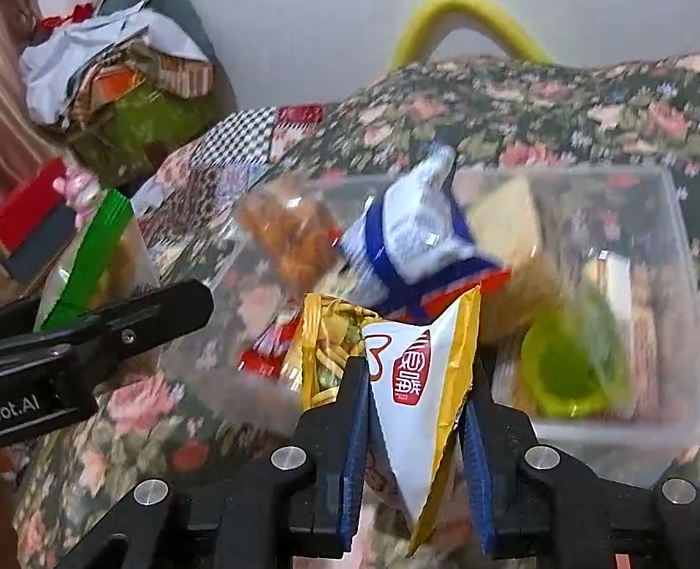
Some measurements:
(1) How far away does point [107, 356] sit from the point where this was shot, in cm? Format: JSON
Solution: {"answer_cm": 11.1}
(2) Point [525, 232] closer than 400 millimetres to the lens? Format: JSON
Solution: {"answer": true}
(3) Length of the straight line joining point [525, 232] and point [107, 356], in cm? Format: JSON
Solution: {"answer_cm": 17.5}
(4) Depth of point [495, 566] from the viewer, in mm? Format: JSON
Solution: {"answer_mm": 161}
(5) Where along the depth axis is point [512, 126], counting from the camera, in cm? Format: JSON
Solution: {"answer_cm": 38.2}
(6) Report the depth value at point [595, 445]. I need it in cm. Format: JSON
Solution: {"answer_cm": 13.1}
